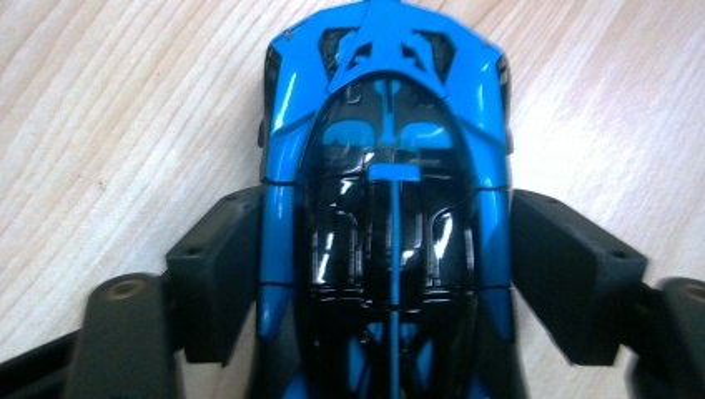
Hey, which is nearer the camera, the spot at pixel (x=19, y=100) or the spot at pixel (x=295, y=37)?
=> The spot at pixel (x=295, y=37).
Hey, which is nearer the camera, the spot at pixel (x=597, y=276) or the spot at pixel (x=444, y=82)?
=> The spot at pixel (x=597, y=276).
From the blue toy car located at (x=386, y=206), how far is the spot at pixel (x=597, y=276)? Round it.
=> 4 centimeters.
Estimate how far from the lens the blue toy car located at (x=386, y=206) is. Round it.
=> 8 centimeters.
Compute the depth of the spot at pixel (x=557, y=333) in camera coordinates. Round it.
=> 7 centimeters.
